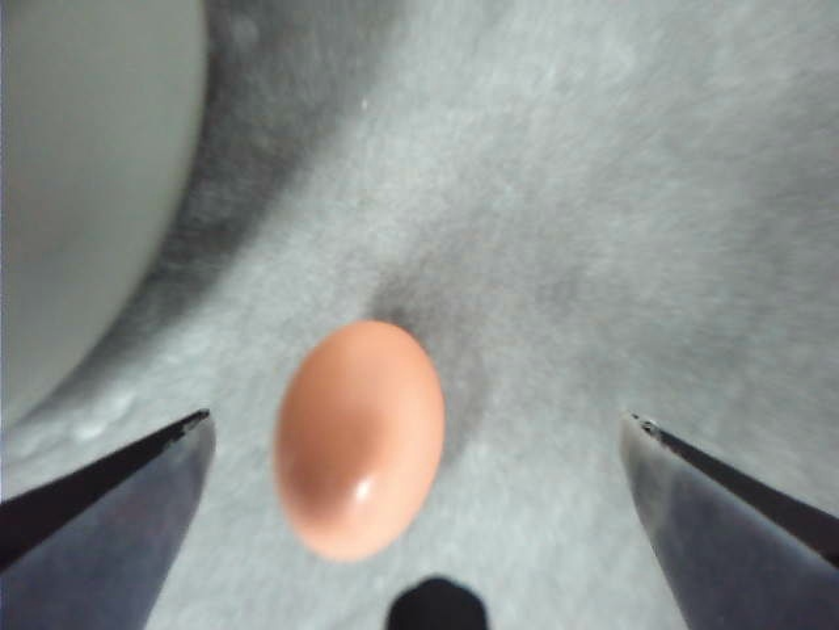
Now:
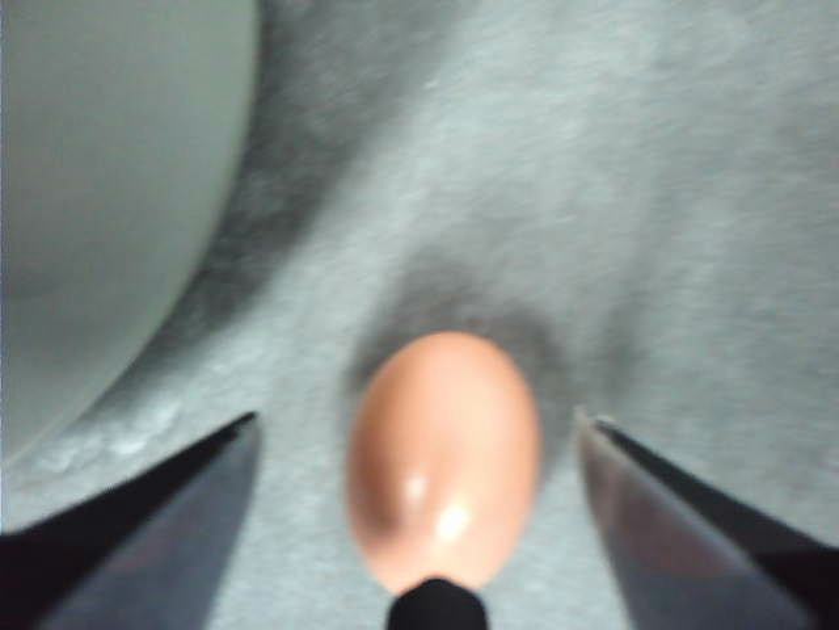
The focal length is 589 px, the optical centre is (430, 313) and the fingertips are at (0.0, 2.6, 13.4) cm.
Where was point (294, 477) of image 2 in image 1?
[237, 457]
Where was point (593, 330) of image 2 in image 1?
[499, 319]
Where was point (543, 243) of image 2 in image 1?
[459, 243]
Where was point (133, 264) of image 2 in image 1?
[87, 262]
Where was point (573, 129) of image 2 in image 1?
[485, 144]
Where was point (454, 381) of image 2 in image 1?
[369, 362]
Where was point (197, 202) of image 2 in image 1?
[146, 209]
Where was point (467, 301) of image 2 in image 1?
[392, 296]
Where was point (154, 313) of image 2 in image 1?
[108, 306]
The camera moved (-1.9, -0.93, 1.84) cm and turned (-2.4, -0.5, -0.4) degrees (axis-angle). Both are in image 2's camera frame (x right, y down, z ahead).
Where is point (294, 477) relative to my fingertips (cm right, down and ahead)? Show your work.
Same point in image 1: (237, 457)
Lens distortion: small
Corrected for the turn = (237, 457) rotated by (2.4, 0.5, 0.4) degrees = (244, 429)
Parallax in x = 244 - 294 = -50 px
Pixels from centre = 244 - 430 = -186 px
Depth = (focal length * move right - pixels from centre * move ahead) / parallax = (589 * (-1.9) - (-186) * 1.84) / (-50) = (-1119.1 - (-342.24)) / (-50) = -776.86 / (-50) = 15.5 cm
Right of the camera = (x - centre x) * depth / focal length = (294 - 430) * 15.5 / 589 = -3.6 cm
Down from the camera = (y - centre y) * depth / focal length = (477 - 313) * 15.5 / 589 = 4.3 cm
Offset = (right, down, depth) - fingertips = (-3.6, 4.3, 15.5) - (0.0, 2.6, 13.4) = (-3.6, 1.7, 2.1) cm
Between the fingers? no
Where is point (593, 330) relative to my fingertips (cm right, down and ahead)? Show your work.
Same point in image 1: (499, 319)
Lens distortion: small
Corrected for the turn = (499, 319) rotated by (2.4, 0.5, 0.4) degrees = (504, 295)
Parallax in x = 504 - 593 = -89 px
Pixels from centre = 504 - 430 = 74 px
Depth = (focal length * move right - pixels from centre * move ahead) / parallax = (589 * (-1.9) - 74 * 1.84) / (-89) = (-1119.1 - 136.16) / (-89) = -1255.26 / (-89) = 14.1 cm
Right of the camera = (x - centre x) * depth / focal length = (593 - 430) * 14.1 / 589 = 3.9 cm
Down from the camera = (y - centre y) * depth / focal length = (330 - 313) * 14.1 / 589 = 0.4 cm
Offset = (right, down, depth) - fingertips = (3.9, 0.4, 14.1) - (0.0, 2.6, 13.4) = (3.9, -2.2, 0.7) cm
Between the fingers? no
